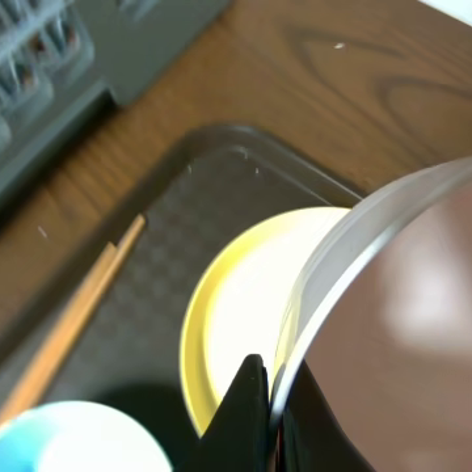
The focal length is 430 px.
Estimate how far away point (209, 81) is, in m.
0.359
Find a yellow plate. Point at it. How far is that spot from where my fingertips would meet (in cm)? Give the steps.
Where the fingertips would meet: at (264, 390), depth ≈ 9.5 cm
Yellow plate: at (240, 294), depth ≈ 27.8 cm
Ahead = object depth − fingertip depth = 27.8 − 9.5 = 18.3 cm
Right of the fingertips ≈ -1.6 cm
Down from the fingertips ≈ 0.4 cm
Straight-line distance = √(ahead² + right² + down²) = √(18.3² + (-1.6)² + 0.4²) = 18.4 cm
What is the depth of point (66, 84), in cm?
29.2
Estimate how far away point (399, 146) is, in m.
0.332
